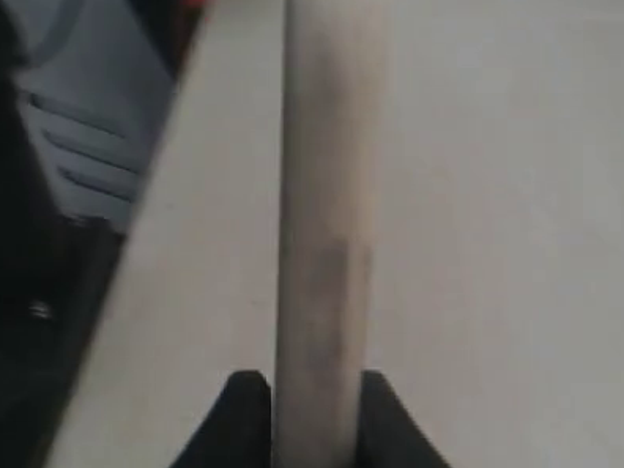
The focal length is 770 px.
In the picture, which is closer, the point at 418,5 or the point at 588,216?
the point at 588,216

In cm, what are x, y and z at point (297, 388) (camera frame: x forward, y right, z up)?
(8.5, -0.2, -1.7)

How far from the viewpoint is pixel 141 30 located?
4.161ft

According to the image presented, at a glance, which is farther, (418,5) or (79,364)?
(418,5)

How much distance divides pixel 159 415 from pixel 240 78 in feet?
1.08

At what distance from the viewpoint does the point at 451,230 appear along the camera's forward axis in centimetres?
48.4

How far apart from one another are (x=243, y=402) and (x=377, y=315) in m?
0.33

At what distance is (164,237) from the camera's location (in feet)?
1.61

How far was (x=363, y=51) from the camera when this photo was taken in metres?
0.07

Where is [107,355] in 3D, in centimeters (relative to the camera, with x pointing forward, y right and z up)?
(42.1, -11.0, -6.5)

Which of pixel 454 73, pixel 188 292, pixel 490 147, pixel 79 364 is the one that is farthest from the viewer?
pixel 454 73

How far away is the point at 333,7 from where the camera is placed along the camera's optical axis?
0.07 m

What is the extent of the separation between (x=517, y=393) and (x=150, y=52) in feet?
3.45

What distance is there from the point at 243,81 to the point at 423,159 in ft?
0.58

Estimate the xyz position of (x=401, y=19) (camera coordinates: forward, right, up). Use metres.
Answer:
(0.701, 0.081, 0.194)

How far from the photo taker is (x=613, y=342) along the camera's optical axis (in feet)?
1.35

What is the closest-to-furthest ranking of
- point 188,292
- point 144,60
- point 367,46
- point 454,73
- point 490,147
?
1. point 367,46
2. point 188,292
3. point 490,147
4. point 454,73
5. point 144,60

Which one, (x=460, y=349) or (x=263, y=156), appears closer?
(x=460, y=349)

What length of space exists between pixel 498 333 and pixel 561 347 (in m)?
0.03

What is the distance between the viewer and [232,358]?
0.41 meters

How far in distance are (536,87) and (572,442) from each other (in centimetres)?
32.1

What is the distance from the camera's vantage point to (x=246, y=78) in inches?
25.01

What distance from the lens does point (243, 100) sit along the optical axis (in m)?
0.61
